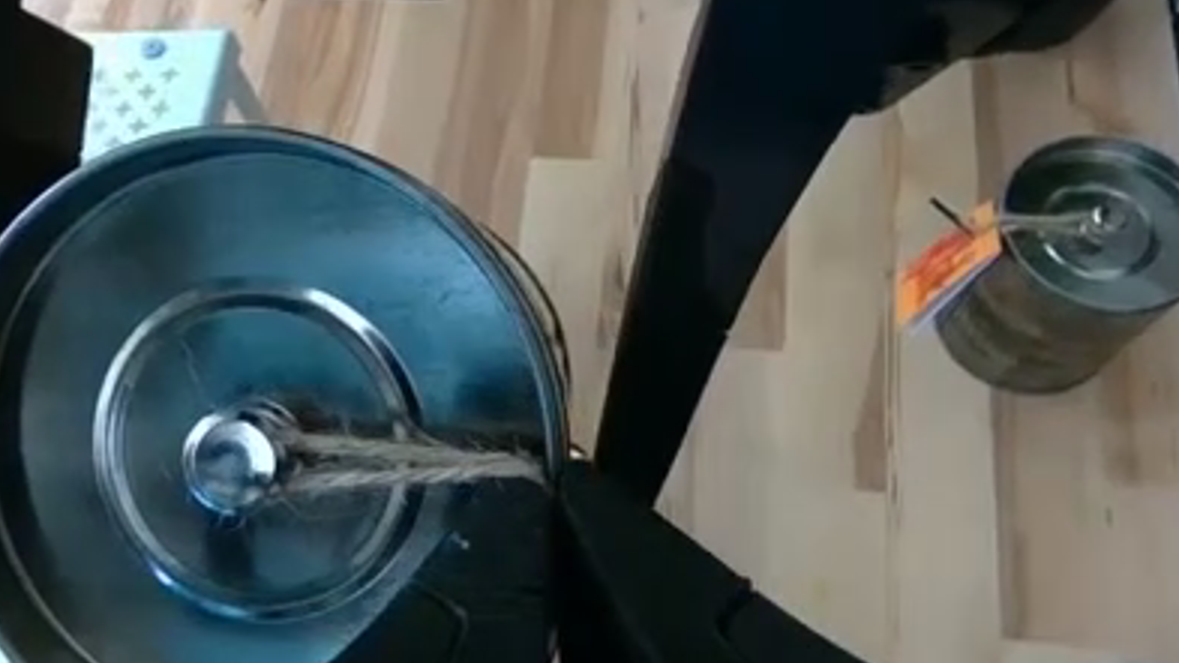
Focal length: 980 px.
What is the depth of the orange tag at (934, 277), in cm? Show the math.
Physical size ≈ 5.0 cm
Opposite edges: (895, 312), (994, 225)
Size in the image = √((994 − 895)² + (312 − 225)²) = 132 px
Distance = focal length × physical size ÷ size in the image = 980 × 5.0 ÷ 132 = 37.1 cm
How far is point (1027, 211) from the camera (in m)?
0.370
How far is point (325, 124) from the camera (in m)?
0.558
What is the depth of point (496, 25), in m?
0.565
